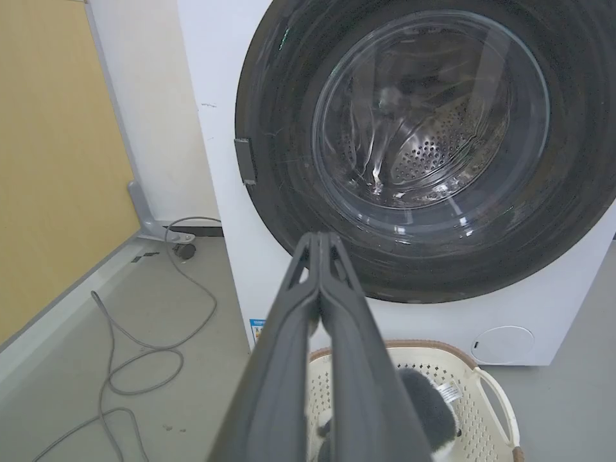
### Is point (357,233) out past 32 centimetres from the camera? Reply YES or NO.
YES

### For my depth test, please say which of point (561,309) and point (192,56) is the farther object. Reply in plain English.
Point (561,309), I'd say.

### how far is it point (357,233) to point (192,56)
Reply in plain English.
It comes to 32.9 centimetres.

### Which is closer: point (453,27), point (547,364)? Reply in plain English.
Closer: point (453,27)

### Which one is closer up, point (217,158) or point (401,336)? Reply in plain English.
Going with point (217,158).

